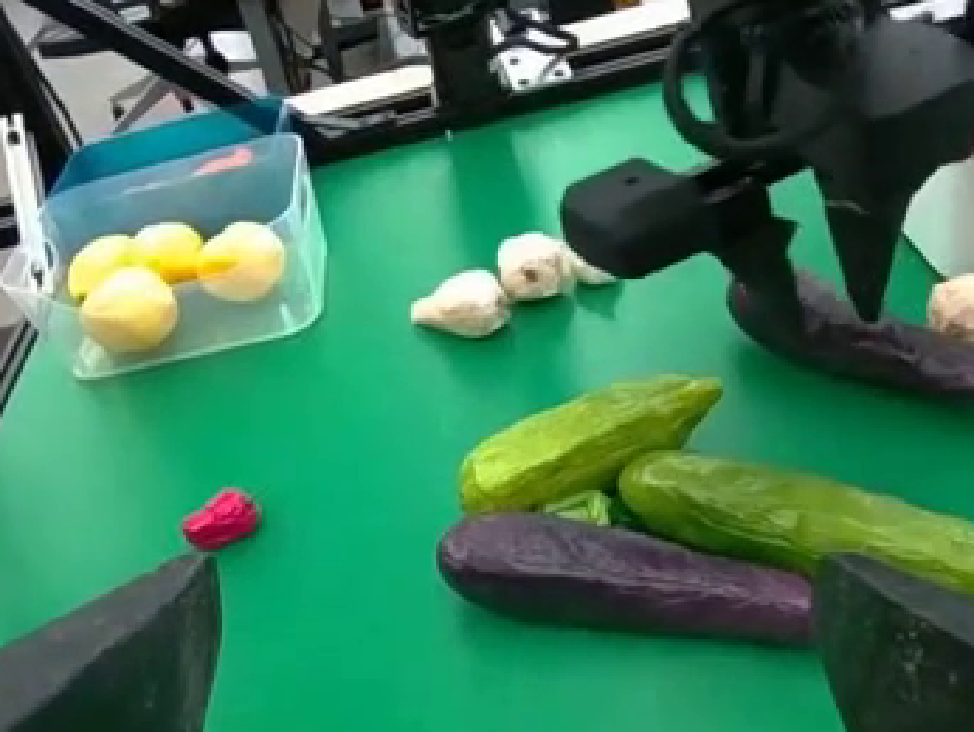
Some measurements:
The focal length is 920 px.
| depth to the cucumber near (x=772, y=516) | 15 inches. |
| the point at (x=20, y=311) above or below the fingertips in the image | Above. |
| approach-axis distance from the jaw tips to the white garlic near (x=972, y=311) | 14 inches. |
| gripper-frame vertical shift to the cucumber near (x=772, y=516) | Down 4 inches. |
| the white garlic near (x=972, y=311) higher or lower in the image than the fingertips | Higher. |
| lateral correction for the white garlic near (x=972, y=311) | Right. |
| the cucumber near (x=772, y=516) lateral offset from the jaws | Right 5 inches. |
